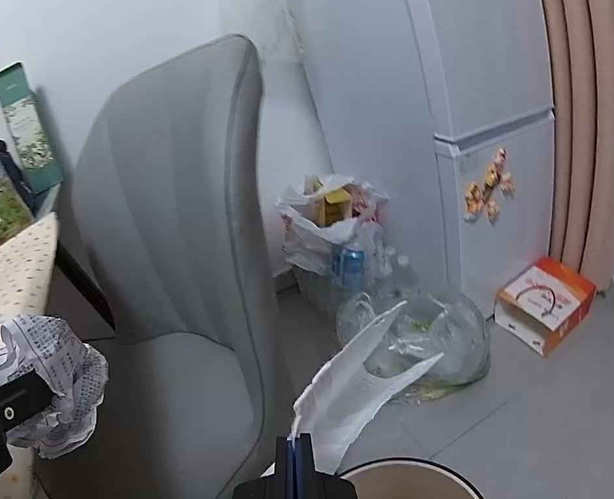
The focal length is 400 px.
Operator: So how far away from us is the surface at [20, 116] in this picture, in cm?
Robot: About 78.2cm.
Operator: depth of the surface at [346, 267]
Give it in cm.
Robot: I'd say 101.3cm.
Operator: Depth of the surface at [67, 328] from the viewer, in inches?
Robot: The camera is 6.9in from the surface at [67, 328].
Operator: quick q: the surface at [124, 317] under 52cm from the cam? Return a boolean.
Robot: False
